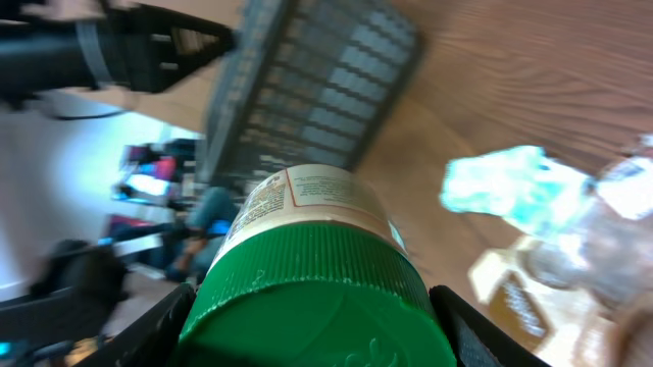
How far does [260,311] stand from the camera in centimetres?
6.7

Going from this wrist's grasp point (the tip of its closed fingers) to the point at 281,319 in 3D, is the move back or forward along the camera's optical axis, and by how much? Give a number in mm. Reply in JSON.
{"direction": "back", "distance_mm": 27}

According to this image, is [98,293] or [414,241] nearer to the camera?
[98,293]

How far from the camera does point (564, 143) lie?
1.135 ft

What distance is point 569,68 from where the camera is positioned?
36.0 centimetres

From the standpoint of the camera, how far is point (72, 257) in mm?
385

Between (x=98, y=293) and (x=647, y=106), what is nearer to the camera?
(x=647, y=106)

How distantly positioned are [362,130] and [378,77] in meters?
0.102

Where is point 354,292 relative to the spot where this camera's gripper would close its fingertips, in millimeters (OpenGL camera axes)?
(6, 13, 28)

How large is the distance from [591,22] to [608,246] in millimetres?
247

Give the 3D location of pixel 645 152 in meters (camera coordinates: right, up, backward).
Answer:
(0.281, 0.026, -0.287)

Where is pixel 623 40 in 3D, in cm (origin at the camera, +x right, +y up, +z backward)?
(29.6, 14.0, -32.4)

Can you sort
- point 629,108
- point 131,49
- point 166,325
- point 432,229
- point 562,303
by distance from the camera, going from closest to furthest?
point 166,325 → point 131,49 → point 562,303 → point 629,108 → point 432,229

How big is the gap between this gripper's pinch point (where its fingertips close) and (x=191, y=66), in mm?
251

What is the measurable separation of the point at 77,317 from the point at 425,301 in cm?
41.8

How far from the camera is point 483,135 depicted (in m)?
0.434

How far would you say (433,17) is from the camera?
58.3 centimetres

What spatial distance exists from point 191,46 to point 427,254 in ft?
1.261

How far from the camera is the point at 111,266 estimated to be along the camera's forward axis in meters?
0.392

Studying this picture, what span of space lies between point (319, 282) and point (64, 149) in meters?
3.327

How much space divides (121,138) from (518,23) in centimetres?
299.2

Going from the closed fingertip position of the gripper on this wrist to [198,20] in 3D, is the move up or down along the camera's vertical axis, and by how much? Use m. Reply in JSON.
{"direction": "up", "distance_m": 0.166}

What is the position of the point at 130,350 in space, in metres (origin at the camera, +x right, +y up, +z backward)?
(-0.036, -0.031, -0.060)

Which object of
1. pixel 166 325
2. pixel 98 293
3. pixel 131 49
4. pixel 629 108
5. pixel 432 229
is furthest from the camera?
pixel 432 229

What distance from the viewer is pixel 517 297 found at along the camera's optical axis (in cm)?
32.9

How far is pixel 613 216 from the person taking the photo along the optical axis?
0.890ft

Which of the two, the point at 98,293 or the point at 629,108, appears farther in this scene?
the point at 98,293
